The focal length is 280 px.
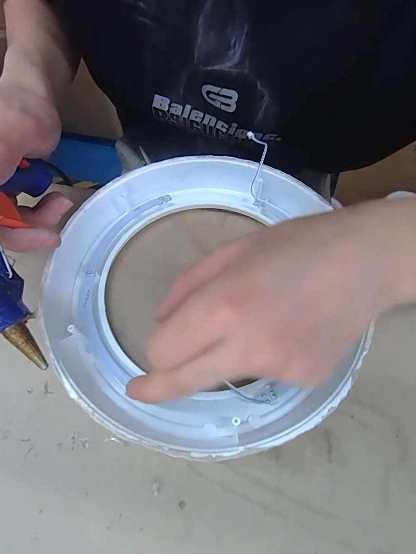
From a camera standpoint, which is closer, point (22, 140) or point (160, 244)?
point (22, 140)

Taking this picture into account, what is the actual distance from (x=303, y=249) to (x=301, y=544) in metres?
0.158

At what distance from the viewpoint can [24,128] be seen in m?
0.162

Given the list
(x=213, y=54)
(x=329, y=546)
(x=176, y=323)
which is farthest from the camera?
(x=213, y=54)

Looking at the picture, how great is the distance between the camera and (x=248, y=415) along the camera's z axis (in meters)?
0.176

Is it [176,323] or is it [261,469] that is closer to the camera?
[176,323]

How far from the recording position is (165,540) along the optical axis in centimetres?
15.0

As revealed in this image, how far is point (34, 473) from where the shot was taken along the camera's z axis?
162mm

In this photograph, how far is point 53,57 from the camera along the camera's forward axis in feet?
0.893

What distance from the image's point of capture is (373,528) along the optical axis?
0.153 m

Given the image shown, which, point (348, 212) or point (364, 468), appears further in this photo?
point (364, 468)

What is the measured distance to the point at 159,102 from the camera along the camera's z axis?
31.0 centimetres

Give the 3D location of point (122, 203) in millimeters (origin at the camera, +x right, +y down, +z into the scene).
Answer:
(-73, -63, 241)

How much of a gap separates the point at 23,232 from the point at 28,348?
0.073 m

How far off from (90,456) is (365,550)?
0.520 feet

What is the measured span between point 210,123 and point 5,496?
1.168 ft

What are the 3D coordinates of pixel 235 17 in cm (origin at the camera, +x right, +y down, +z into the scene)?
(2.3, -21.4, 23.1)

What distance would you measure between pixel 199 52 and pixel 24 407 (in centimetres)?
30.8

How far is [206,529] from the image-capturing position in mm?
153

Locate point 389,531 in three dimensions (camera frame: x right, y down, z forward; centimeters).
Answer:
(9.9, 13.8, 15.2)

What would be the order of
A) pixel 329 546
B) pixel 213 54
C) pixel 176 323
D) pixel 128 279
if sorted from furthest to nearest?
pixel 213 54
pixel 128 279
pixel 329 546
pixel 176 323

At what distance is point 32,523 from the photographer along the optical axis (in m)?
0.152

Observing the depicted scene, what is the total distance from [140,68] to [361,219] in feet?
0.904
